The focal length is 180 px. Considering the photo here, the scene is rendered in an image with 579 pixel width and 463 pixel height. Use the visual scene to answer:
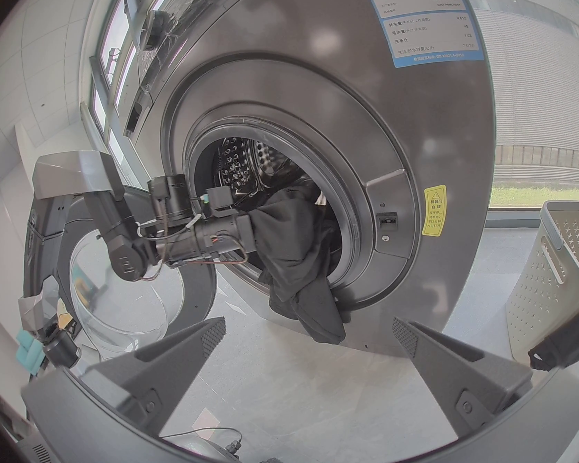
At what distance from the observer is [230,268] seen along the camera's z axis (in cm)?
48.2

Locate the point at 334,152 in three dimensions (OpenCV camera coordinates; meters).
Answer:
(0.041, -0.074, 0.155)

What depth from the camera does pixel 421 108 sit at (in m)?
0.089

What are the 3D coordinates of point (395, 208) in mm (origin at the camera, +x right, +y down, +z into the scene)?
(103, -22, 156)

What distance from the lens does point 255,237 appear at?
0.251 metres

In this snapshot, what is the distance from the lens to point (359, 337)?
37.6cm

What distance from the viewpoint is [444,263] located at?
0.504 feet

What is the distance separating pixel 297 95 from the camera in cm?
13.3

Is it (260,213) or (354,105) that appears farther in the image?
(260,213)

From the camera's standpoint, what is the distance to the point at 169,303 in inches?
15.23

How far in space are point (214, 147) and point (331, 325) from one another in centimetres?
37.9

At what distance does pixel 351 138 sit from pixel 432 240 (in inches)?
4.98

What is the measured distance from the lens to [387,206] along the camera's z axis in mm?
161

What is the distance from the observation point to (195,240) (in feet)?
0.775

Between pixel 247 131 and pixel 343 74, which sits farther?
pixel 247 131

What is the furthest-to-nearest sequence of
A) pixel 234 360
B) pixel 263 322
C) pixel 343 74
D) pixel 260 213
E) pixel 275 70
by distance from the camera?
pixel 263 322
pixel 234 360
pixel 260 213
pixel 275 70
pixel 343 74

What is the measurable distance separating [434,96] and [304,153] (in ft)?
0.395

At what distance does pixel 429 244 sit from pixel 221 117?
0.896 feet

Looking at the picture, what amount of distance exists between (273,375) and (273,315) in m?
0.197

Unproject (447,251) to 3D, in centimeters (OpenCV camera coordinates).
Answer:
(16.2, 2.2, 14.4)

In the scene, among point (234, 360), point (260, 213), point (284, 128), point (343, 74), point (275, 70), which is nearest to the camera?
point (343, 74)

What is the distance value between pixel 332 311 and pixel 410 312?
0.444ft
